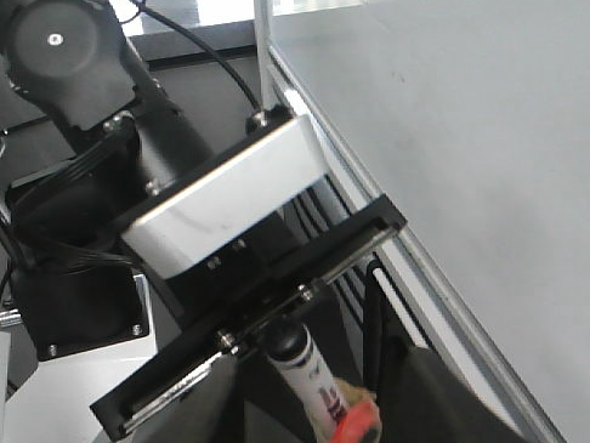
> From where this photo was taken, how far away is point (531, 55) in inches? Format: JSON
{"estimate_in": 12}
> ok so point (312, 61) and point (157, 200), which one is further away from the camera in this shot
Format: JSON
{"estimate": "point (312, 61)"}
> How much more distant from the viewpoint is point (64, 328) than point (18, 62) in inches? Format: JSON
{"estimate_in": 10}
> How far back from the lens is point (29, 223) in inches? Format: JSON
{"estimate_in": 12}
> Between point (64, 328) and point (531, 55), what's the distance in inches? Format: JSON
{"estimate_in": 16}
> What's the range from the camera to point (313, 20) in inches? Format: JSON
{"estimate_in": 27}
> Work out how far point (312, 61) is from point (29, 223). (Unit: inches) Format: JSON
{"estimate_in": 20}
